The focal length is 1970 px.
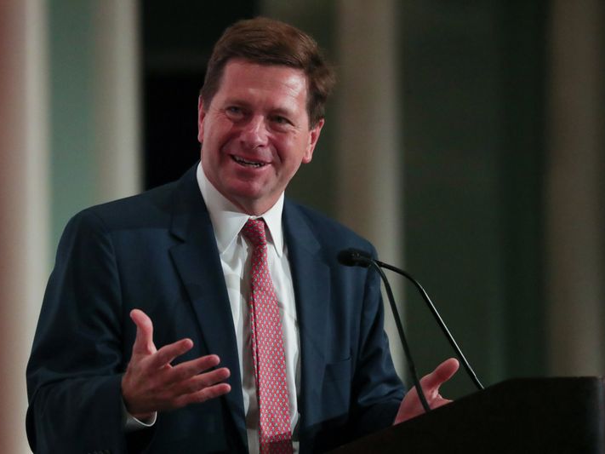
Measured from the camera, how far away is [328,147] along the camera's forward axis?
10.3m

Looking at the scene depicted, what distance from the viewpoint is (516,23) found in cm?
1136

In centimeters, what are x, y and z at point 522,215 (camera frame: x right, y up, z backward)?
(127, 6, -1137)

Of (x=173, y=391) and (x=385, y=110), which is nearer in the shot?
(x=173, y=391)

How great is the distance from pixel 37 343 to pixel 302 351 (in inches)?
22.8

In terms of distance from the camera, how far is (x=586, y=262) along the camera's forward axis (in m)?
10.6

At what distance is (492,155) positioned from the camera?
1124cm

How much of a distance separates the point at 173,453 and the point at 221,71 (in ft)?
3.09

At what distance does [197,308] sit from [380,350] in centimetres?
70

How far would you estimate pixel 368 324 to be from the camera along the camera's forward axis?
4339 millimetres

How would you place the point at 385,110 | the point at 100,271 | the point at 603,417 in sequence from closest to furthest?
the point at 603,417 < the point at 100,271 < the point at 385,110

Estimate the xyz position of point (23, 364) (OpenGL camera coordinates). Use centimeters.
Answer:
(-102, -50, -718)

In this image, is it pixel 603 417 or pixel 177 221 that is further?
pixel 177 221

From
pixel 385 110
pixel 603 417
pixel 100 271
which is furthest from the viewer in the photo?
pixel 385 110

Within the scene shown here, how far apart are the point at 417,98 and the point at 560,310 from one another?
143 cm

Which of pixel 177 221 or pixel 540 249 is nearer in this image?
pixel 177 221

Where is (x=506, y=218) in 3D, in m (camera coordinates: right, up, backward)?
(1.18, 0.05, -11.38)

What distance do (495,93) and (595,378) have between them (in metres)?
8.47

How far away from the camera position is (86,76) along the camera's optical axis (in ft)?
25.4

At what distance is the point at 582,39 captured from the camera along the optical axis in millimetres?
10594

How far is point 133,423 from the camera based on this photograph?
135 inches

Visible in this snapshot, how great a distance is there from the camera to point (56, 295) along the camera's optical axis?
12.1ft

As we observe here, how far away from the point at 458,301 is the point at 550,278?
0.57 metres
